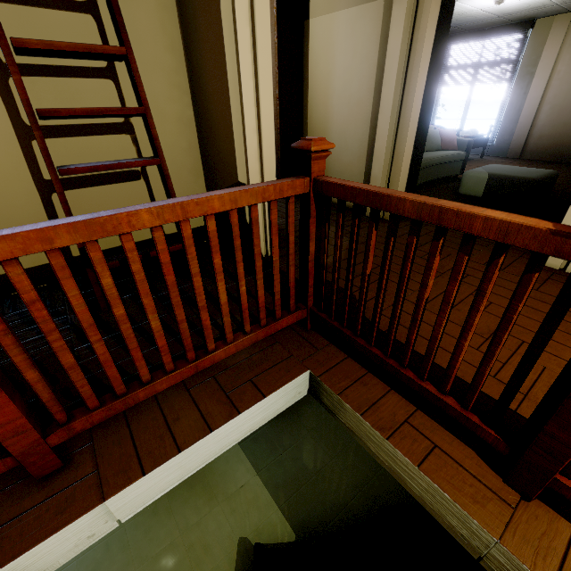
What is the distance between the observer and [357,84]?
132 inches

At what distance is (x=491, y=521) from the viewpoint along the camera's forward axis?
0.97m

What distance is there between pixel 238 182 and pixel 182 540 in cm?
399

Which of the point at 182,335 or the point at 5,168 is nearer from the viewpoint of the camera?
the point at 182,335

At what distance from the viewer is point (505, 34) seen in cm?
666

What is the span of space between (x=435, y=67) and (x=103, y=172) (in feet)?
11.2

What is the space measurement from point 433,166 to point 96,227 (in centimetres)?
548

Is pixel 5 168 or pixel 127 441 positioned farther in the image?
pixel 5 168

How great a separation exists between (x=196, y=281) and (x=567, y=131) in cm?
938

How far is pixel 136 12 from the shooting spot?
6.75ft

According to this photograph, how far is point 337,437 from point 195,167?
4099 mm

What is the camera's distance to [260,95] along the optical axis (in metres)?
2.10

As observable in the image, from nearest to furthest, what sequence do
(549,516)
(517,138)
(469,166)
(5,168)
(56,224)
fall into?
(56,224), (549,516), (5,168), (469,166), (517,138)

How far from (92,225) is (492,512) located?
1.65 m

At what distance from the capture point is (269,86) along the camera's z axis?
6.95 feet

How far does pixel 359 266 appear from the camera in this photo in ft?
8.37

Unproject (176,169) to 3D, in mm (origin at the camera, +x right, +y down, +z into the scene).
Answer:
(-1012, -1069, 2643)

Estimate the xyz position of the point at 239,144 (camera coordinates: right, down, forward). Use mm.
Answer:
(-353, -1085, 2191)

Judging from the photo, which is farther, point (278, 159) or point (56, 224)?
point (278, 159)

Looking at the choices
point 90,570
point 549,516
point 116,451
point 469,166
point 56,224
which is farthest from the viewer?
point 469,166

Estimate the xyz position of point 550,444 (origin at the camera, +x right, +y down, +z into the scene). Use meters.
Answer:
(0.83, 0.50, 0.89)

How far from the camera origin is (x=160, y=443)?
122 centimetres

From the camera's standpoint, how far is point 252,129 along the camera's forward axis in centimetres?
216
